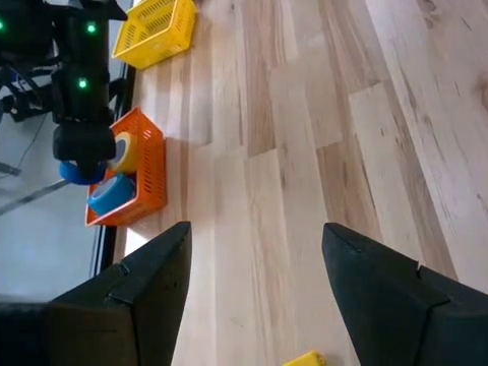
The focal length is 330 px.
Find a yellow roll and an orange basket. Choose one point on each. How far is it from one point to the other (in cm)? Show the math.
Yellow roll: at (123, 164), depth ≈ 44.9 cm
Orange basket: at (134, 123), depth ≈ 47.0 cm
Gap in the image plane ≈ 6.0 cm
Depth gap = 47.0 − 44.9 = 2.1 cm
Total distance = √(gap in the image plane² + depth gap²) = √(6.0² + 2.1²) = 6.4 cm
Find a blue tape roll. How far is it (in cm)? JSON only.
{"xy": [114, 192], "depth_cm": 42.8}
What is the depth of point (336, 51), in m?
0.376
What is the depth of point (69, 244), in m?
2.147
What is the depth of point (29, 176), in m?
2.888
